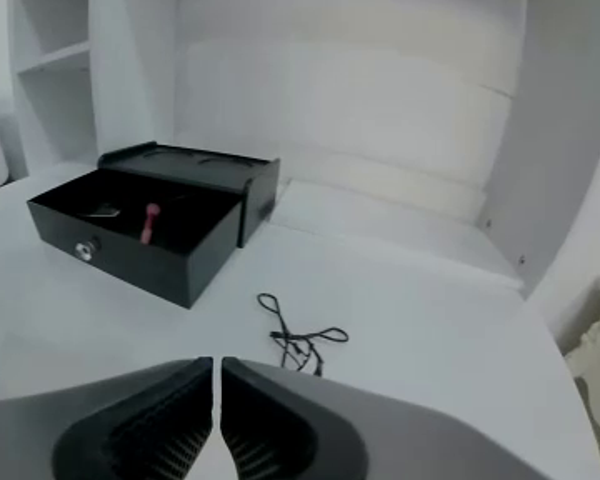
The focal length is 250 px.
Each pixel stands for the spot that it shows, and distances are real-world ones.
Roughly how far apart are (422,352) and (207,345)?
18.7 cm

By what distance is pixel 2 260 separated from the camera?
0.521 ft

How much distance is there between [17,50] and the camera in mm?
223

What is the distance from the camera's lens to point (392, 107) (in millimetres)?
452

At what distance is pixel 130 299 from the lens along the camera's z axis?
0.610ft

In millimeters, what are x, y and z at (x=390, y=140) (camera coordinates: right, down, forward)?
(179, -186, 481)

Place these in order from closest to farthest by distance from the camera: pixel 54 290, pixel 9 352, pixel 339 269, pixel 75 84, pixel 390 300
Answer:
pixel 9 352 → pixel 54 290 → pixel 390 300 → pixel 339 269 → pixel 75 84

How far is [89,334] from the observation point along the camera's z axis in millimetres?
143

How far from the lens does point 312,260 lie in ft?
0.993

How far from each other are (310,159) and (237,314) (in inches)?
15.29

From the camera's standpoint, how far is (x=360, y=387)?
178 mm

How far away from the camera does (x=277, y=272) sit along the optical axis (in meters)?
0.271

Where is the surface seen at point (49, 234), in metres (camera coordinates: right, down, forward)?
(-0.281, -0.007, 0.195)

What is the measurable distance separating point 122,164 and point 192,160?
0.106 meters

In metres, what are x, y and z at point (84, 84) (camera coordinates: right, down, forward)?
(-0.515, -0.415, 0.423)

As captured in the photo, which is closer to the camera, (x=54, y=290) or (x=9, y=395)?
(x=9, y=395)

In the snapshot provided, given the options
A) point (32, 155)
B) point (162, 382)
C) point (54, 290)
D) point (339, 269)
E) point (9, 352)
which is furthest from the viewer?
point (32, 155)

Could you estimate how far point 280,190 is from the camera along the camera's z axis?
0.476m

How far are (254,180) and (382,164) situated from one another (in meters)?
0.321

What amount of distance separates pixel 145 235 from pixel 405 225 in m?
0.391

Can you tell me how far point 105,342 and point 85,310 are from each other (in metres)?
0.042

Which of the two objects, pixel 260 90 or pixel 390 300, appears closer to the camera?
pixel 390 300

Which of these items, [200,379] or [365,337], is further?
[365,337]
